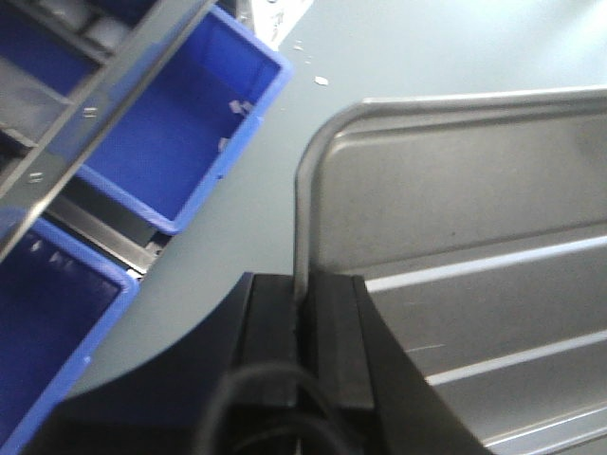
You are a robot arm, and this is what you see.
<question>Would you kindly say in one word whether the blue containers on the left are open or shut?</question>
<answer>Open</answer>
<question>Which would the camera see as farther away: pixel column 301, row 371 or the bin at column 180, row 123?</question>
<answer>The bin at column 180, row 123.</answer>
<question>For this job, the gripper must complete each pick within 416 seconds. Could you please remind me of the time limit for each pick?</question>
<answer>416 seconds</answer>
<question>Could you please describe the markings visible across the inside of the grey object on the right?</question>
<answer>Pale, straight bands run across its otherwise smooth grey interior.</answer>
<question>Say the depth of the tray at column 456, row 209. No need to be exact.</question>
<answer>Approx. 154 mm.</answer>
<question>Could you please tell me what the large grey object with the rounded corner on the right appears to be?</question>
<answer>A grey tray or bin</answer>
